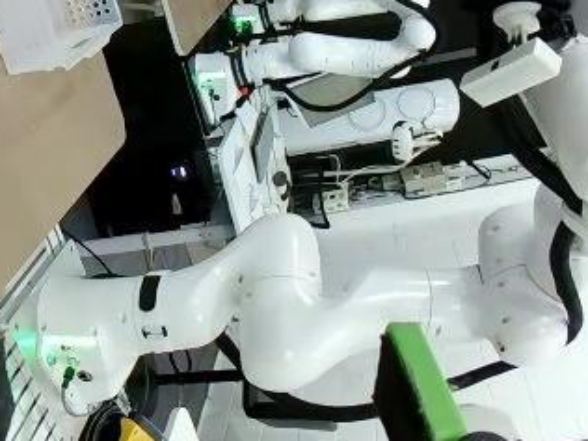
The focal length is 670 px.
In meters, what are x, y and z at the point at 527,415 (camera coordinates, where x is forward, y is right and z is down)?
(3.110, 1.166, 0.966)

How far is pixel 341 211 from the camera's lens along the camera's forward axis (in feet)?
16.797

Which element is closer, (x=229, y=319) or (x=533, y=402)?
(x=229, y=319)

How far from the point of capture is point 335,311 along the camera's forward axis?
2.682ft

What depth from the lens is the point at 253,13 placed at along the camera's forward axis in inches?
103.80

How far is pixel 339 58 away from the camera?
182.7 centimetres

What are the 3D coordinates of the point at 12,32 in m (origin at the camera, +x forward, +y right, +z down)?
(0.645, -0.295, -0.197)

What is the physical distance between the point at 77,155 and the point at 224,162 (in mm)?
1158

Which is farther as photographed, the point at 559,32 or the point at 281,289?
the point at 281,289

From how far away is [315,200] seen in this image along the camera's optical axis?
4741 mm

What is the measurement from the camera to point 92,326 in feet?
2.881

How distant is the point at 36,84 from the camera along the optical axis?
0.734 meters

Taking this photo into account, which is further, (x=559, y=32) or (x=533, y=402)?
(x=533, y=402)

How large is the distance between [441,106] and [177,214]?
1.504 metres

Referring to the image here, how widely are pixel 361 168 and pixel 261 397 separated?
2.334 meters

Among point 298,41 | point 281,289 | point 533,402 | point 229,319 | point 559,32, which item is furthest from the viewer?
point 533,402

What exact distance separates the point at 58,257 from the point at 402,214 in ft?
13.557

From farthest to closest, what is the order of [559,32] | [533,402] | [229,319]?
[533,402] → [229,319] → [559,32]

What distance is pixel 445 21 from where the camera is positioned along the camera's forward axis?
4744 mm

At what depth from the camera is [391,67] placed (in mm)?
1874

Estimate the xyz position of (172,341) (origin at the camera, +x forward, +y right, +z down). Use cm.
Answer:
(89.3, -16.2, 16.5)

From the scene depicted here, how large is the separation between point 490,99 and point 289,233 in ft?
1.547

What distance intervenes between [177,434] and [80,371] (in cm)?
37.2
